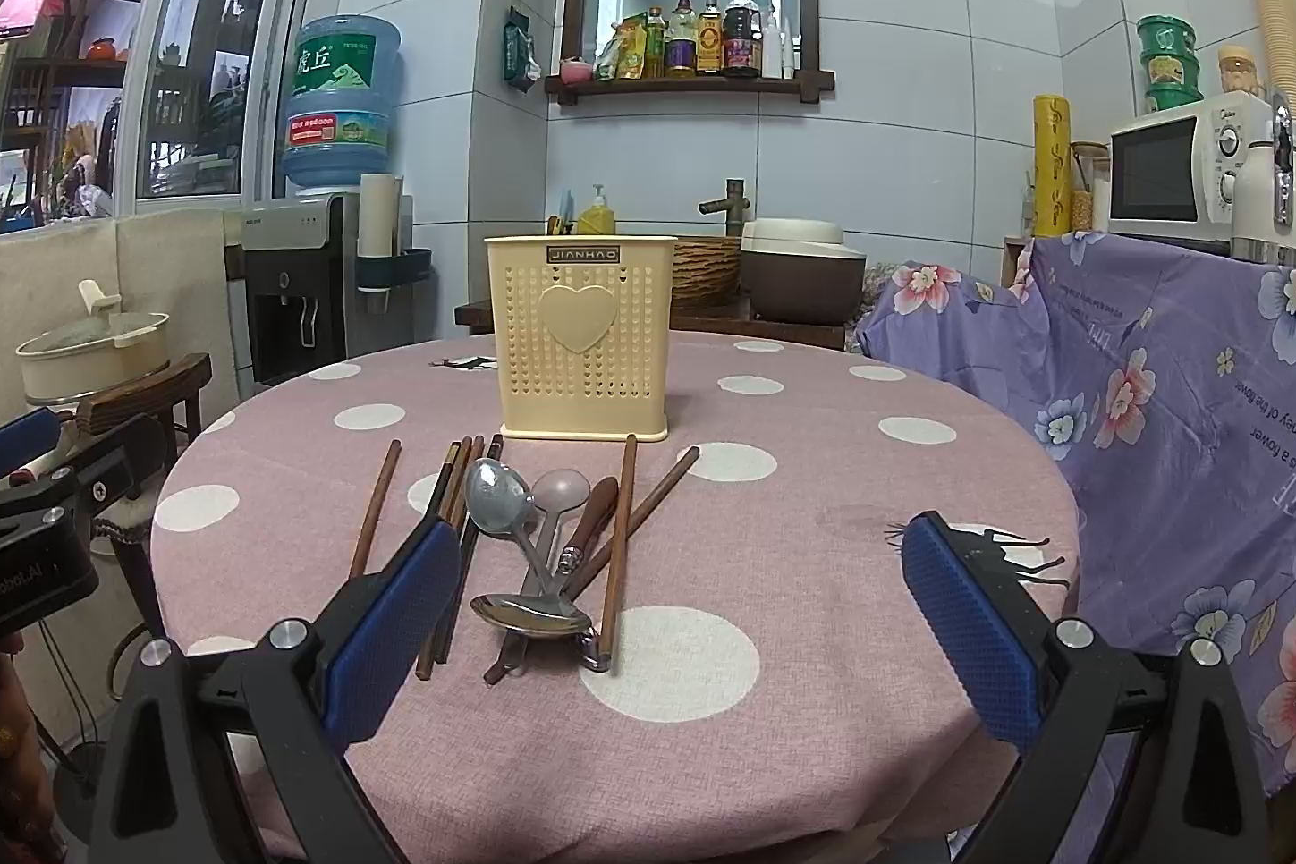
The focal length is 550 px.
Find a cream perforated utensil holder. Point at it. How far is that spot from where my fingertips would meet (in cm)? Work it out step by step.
Where the fingertips would meet: at (683, 512), depth ~ 12.9 cm
Cream perforated utensil holder: at (580, 310), depth ~ 39.4 cm
Ahead = object depth - fingertip depth = 39.4 - 12.9 = 26.5 cm
Right of the fingertips ~ -7.2 cm
Down from the fingertips ~ -7.3 cm
Distance = sqrt(ahead**2 + right**2 + down**2) = sqrt(26.5**2 + (-7.2)**2 + (-7.3)**2) = 28.4 cm
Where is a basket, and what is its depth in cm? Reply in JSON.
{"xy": [705, 261], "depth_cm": 106.8}
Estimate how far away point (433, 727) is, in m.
0.146
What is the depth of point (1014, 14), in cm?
110.9
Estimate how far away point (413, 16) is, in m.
1.030
